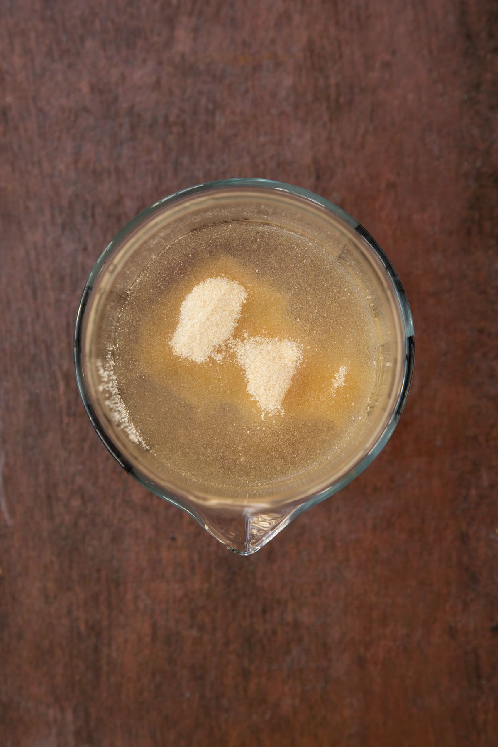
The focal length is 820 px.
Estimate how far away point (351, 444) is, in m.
0.248
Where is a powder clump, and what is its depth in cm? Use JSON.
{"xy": [208, 318], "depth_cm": 23.9}
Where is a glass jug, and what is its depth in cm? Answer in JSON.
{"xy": [292, 215], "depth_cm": 25.0}
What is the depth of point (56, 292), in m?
0.281
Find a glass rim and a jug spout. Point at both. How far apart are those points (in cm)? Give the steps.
Glass rim: at (298, 194), depth ≈ 24.5 cm
Jug spout: at (245, 526), depth ≈ 24.5 cm
Gap in the image plane ≈ 10.1 cm
Depth gap = 24.5 − 24.5 = 0.0 cm
Total distance = √(gap in the image plane² + depth gap²) = √(10.1² + 0.0²) = 10.1 cm
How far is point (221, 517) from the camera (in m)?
0.247
